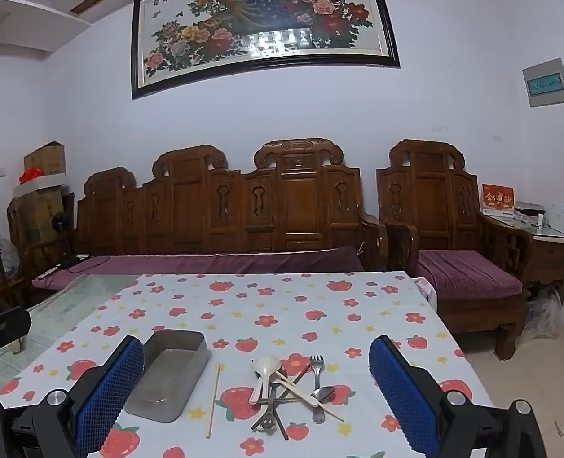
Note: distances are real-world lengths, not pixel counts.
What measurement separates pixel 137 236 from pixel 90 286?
0.86 m

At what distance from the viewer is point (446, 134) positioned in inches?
57.81

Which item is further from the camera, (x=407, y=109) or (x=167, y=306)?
(x=407, y=109)

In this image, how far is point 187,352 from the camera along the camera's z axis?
21.12 inches

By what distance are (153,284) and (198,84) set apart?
4.450 ft

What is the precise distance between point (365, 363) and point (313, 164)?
4.220 ft

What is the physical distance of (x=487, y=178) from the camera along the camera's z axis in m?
1.44

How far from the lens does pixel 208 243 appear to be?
1660 millimetres

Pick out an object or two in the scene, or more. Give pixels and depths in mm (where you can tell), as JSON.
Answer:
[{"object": "white spoon", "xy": [266, 368], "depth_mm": 449}, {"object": "single wooden chopstick", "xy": [213, 402], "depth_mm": 397}, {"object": "empty rectangular metal tray", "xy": [169, 380]}, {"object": "armchair", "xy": [438, 211], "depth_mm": 1491}, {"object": "metal spoon", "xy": [322, 398], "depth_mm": 385}, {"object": "metal fork", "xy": [317, 364], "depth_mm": 473}]

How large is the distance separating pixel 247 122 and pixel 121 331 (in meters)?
1.40

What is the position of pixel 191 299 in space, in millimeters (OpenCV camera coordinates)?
(-277, 213, 797)

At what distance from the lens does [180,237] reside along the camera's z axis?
1690 mm

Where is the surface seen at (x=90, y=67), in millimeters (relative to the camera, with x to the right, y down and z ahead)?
(-1551, -1449, 1625)

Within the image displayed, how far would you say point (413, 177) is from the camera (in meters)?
1.51

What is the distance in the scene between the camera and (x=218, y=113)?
163.4cm

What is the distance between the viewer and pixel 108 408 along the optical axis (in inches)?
2.50

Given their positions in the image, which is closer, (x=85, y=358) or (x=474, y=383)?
(x=474, y=383)

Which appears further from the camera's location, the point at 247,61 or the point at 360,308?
the point at 247,61
